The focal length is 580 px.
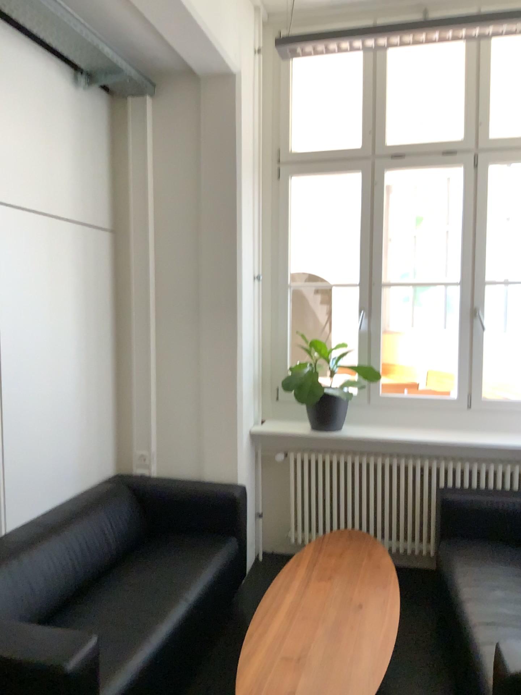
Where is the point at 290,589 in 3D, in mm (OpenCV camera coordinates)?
(139, 1120, 2611)

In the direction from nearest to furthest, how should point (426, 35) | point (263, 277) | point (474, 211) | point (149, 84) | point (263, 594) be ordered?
point (426, 35) → point (263, 594) → point (149, 84) → point (474, 211) → point (263, 277)

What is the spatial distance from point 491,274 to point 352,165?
3.66 ft

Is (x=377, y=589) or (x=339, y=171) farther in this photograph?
(x=339, y=171)

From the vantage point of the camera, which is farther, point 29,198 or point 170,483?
point 170,483

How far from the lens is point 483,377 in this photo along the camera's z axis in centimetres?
367

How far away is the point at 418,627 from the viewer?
2.92 meters

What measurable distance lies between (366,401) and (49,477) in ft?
6.45

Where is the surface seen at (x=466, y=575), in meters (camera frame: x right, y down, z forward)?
(0.93, 1.06, 2.61)

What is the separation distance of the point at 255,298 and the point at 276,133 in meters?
1.11

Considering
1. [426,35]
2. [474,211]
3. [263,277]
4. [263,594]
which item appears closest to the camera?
[426,35]

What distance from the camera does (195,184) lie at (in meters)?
3.49

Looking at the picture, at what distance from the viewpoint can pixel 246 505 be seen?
3.95 metres

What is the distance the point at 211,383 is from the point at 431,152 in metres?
1.99

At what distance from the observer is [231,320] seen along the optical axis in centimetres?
345

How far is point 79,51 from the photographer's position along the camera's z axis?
9.39 feet

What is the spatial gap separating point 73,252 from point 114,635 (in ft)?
6.29

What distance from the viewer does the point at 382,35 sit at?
7.83 feet

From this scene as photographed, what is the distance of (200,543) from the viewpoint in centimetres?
306

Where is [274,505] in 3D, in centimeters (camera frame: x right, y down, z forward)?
(10, 110, 388)

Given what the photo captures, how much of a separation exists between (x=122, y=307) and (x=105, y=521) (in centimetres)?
132

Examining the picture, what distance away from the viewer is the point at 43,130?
9.43 ft

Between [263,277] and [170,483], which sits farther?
[263,277]
